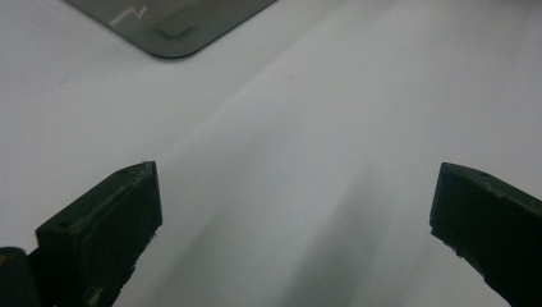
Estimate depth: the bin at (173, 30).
188 mm.
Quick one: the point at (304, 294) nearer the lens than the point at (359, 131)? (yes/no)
yes
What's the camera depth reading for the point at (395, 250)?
Approximately 126 mm.
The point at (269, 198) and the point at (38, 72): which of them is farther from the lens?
Looks like the point at (38, 72).
